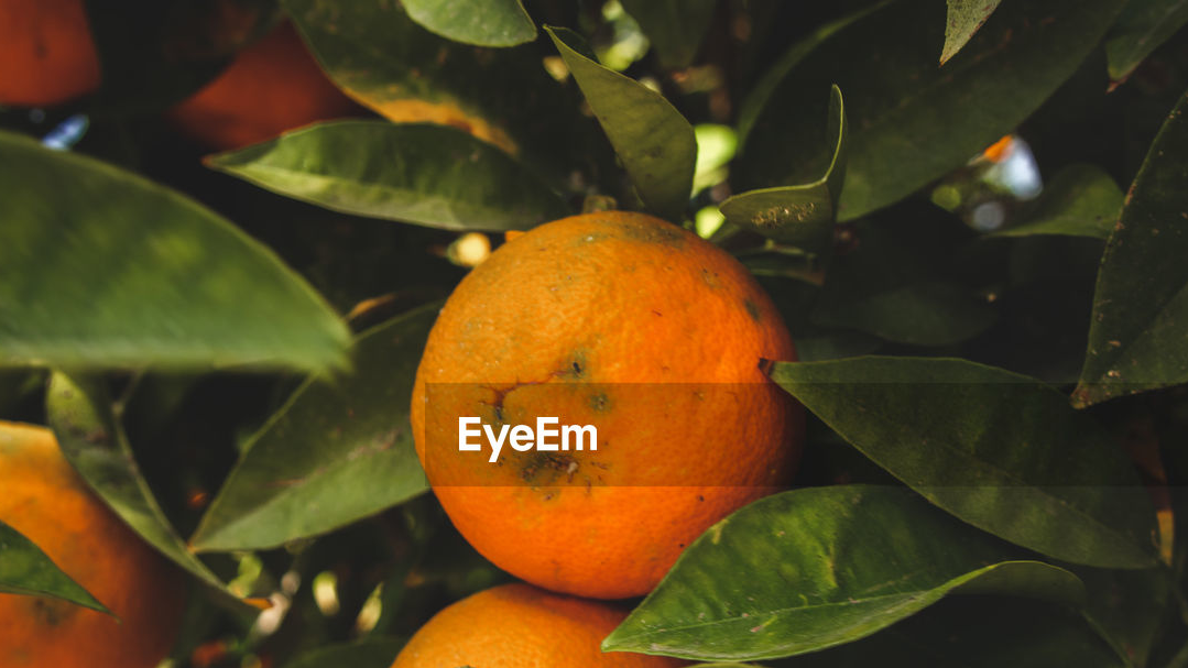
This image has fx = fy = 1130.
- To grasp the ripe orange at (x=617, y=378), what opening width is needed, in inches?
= 2.9
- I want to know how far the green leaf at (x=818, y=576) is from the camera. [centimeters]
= 20.8
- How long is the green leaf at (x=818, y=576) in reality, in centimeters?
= 8.6
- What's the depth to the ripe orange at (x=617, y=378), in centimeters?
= 21.0
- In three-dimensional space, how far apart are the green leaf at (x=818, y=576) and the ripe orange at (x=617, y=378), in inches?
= 2.0
